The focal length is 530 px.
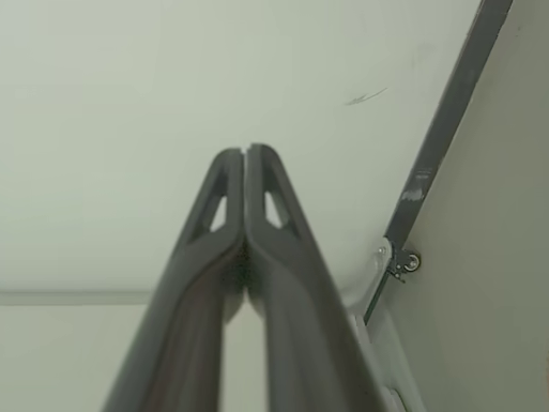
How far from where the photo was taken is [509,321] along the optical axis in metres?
0.775

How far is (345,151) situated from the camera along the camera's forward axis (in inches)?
34.82

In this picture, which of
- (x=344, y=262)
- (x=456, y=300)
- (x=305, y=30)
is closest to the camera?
(x=305, y=30)

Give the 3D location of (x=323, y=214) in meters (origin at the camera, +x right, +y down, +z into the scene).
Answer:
(0.089, 0.013, 0.986)

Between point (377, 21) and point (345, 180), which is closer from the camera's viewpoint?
point (377, 21)

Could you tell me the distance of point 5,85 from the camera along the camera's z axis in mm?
693

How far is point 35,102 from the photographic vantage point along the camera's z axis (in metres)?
0.722

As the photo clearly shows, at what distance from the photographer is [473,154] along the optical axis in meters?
0.840

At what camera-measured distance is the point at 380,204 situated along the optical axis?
0.989 metres

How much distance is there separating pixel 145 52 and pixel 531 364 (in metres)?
0.649

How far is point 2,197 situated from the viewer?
83.6 cm

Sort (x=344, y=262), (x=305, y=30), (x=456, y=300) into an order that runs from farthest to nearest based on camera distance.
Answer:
(x=344, y=262)
(x=456, y=300)
(x=305, y=30)

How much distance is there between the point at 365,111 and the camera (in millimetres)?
830

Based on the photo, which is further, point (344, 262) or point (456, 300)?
point (344, 262)

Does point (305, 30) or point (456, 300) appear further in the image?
point (456, 300)

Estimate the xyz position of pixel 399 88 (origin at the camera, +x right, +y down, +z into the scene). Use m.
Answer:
(0.189, -0.179, 0.809)

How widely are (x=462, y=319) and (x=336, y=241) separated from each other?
0.259 m

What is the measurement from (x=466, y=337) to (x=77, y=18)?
74.3cm

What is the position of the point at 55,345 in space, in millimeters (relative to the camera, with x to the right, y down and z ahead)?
(-394, 250, 951)

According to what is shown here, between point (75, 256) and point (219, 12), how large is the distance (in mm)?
541

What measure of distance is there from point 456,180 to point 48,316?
763mm

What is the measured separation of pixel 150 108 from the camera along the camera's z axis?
30.02 inches

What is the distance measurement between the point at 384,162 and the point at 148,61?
1.419 ft
